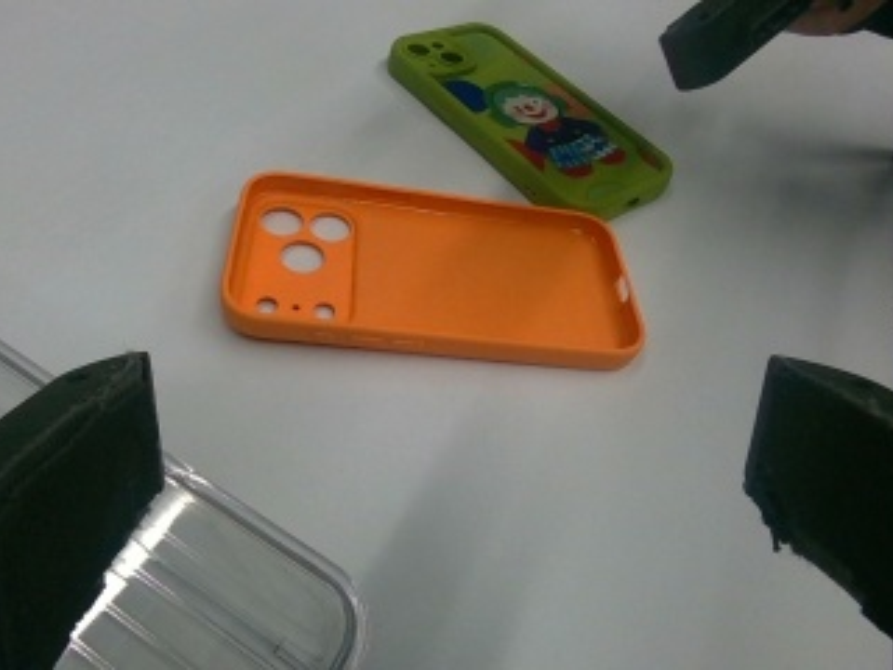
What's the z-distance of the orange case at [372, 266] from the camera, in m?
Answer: 0.232 meters
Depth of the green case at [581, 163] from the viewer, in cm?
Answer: 27.6 centimeters
